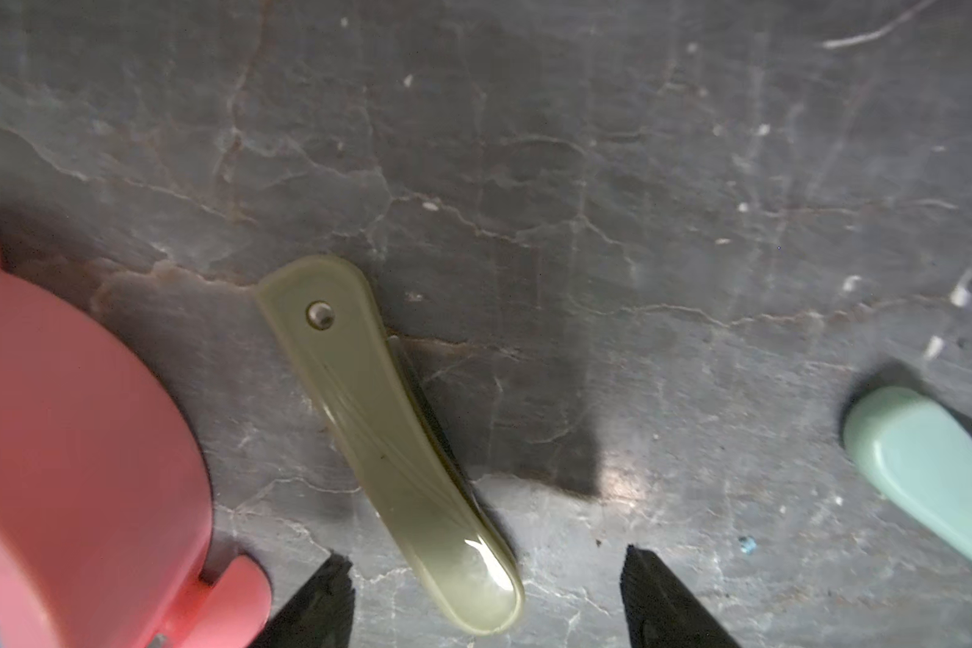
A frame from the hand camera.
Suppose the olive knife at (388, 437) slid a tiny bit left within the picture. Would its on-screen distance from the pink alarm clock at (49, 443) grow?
No.

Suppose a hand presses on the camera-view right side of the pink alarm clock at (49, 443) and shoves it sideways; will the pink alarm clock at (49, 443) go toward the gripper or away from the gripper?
Away from the gripper.

